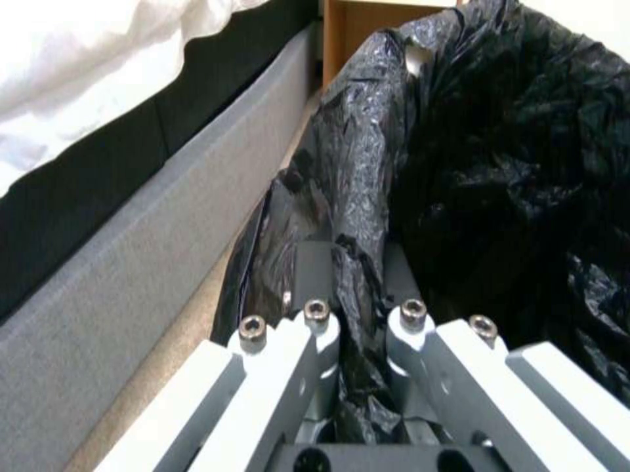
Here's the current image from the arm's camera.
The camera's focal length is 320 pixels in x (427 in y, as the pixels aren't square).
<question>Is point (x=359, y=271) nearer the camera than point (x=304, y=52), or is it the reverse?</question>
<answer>Point (x=359, y=271)</answer>
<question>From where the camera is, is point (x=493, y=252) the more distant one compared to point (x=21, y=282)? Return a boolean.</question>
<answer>False</answer>
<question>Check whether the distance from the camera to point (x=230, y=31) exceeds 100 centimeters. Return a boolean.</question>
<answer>False</answer>
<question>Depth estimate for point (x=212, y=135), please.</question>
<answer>59.4 centimeters</answer>
